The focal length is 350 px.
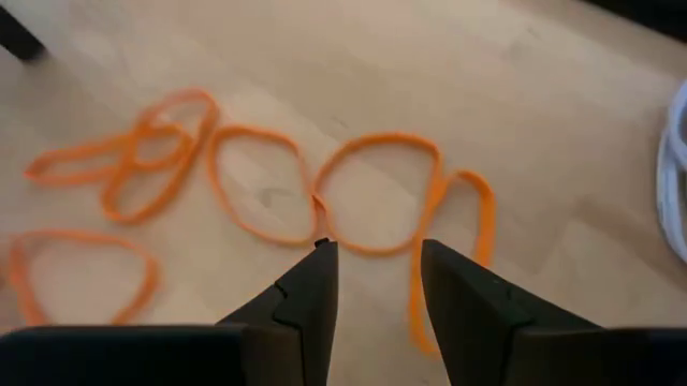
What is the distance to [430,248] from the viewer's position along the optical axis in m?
0.098

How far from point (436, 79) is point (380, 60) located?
3.3cm

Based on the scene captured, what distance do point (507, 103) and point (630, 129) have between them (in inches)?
2.36

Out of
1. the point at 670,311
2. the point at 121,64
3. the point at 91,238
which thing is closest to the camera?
the point at 670,311

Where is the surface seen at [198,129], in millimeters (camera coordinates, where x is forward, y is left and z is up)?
(179, 77, 34)

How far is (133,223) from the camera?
0.161 meters

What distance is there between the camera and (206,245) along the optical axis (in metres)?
0.156

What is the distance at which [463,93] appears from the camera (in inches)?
7.19

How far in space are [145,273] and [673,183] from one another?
23.1 centimetres

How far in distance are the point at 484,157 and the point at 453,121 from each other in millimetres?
24

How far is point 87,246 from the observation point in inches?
6.20

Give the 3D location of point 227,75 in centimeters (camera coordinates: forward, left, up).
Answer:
(19.4, 6.7, 6.7)

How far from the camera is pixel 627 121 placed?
17.1cm

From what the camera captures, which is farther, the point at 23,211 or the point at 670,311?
the point at 23,211

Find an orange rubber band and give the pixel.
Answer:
[378,194]

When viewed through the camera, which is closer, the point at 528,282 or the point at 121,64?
the point at 528,282

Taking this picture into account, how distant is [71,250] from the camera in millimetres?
157

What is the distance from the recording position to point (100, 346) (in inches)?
1.35
